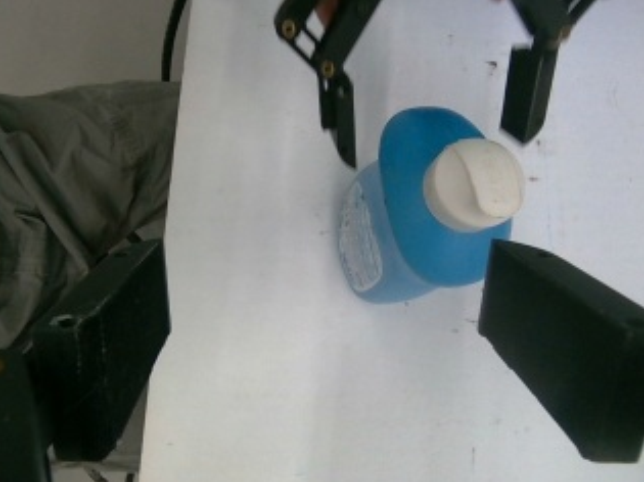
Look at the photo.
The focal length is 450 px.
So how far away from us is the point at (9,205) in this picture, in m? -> approx. 0.394 m
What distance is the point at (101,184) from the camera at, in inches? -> approx. 16.7 in
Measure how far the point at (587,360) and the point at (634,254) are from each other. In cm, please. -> approx. 35.2 cm
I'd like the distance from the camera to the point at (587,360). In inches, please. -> approx. 3.0 in
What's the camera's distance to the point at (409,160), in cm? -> approx. 18.6 cm
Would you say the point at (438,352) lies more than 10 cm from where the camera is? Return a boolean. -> true
